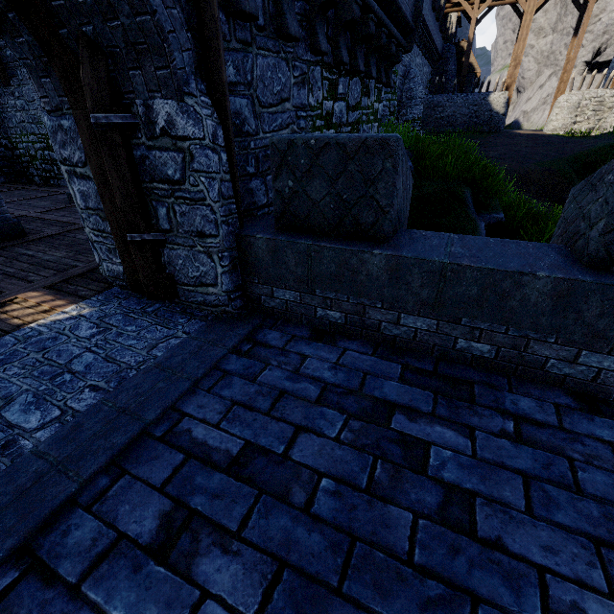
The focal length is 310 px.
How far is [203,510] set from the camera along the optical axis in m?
1.93

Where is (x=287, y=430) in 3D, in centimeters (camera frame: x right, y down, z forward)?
(-16, 98, 245)

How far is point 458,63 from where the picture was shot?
116 feet

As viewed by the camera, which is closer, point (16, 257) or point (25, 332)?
point (25, 332)

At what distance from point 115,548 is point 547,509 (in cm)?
261

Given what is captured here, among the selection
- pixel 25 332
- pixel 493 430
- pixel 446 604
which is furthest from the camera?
pixel 25 332

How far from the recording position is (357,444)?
2.34 meters

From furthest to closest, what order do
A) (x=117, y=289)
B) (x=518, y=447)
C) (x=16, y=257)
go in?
(x=16, y=257) → (x=117, y=289) → (x=518, y=447)

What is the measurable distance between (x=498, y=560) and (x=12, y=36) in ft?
19.2

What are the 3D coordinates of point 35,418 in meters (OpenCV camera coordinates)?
(-2.25, 0.93, 2.54)

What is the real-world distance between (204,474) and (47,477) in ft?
3.49

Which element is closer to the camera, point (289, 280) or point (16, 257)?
point (289, 280)

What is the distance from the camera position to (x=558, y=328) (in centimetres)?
259

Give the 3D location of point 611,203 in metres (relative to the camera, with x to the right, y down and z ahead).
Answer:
(2.34, -0.79, 2.35)

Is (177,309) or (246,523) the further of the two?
(177,309)

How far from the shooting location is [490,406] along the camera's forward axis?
265 centimetres

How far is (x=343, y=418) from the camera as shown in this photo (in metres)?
2.54

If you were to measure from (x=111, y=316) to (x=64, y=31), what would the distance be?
2885 mm

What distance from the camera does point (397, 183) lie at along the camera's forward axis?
2.95 m

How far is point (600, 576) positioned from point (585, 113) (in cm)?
3628

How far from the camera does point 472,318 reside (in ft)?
9.38

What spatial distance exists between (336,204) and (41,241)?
24.0ft

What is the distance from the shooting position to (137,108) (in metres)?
2.99
